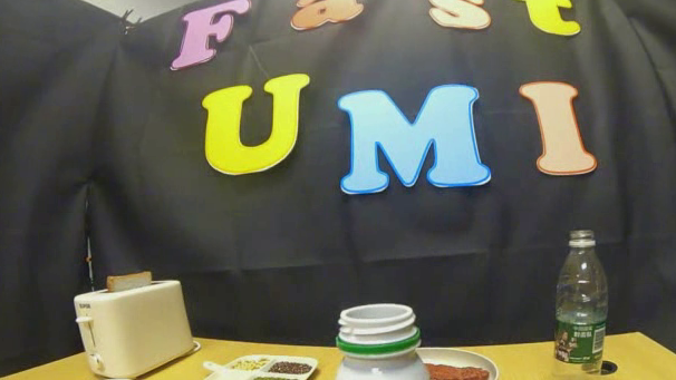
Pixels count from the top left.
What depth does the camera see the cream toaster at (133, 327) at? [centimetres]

53

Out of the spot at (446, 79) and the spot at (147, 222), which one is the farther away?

spot at (147, 222)

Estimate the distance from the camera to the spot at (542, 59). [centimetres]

85

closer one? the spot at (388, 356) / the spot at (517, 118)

spot at (388, 356)

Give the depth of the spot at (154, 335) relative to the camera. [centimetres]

57

